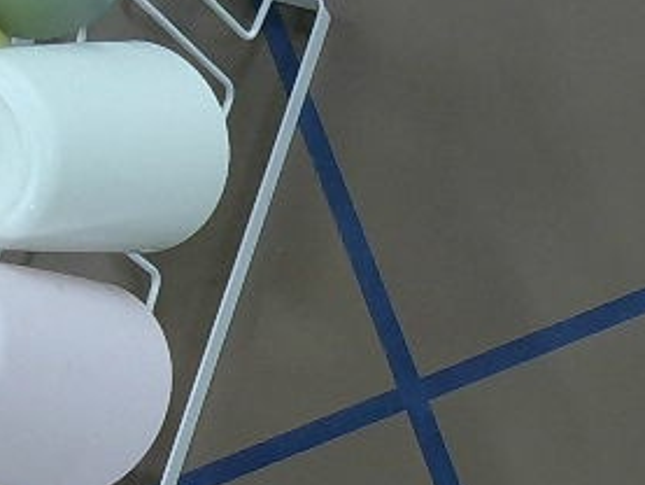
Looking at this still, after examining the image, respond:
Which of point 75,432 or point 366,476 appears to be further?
point 366,476

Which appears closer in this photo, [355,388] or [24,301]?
[24,301]

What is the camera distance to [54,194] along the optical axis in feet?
1.08

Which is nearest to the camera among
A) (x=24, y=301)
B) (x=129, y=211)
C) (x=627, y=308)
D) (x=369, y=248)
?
(x=24, y=301)

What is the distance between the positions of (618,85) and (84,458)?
26.3cm

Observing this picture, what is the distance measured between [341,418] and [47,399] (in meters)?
0.15

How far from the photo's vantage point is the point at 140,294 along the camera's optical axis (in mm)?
478

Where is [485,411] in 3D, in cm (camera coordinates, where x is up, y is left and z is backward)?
(-6.9, -6.6, -43.5)

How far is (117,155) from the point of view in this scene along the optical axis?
1.131ft

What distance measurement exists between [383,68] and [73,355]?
0.21m

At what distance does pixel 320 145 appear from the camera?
1.569 feet

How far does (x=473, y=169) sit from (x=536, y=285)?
5.8 cm

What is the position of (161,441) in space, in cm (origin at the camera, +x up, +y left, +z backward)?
(-8.3, 6.6, -46.0)

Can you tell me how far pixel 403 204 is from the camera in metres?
0.46

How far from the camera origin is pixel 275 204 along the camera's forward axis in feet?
1.56

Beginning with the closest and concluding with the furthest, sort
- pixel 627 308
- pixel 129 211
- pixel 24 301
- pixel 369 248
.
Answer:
pixel 24 301
pixel 129 211
pixel 627 308
pixel 369 248

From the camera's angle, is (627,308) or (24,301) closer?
(24,301)

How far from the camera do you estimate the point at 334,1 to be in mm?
493

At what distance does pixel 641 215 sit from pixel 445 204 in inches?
3.26

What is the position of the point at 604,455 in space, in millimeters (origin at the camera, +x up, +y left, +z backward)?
(-85, -112, -420)

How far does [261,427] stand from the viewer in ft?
1.49

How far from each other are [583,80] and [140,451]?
239 millimetres

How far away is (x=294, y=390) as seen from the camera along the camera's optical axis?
455mm
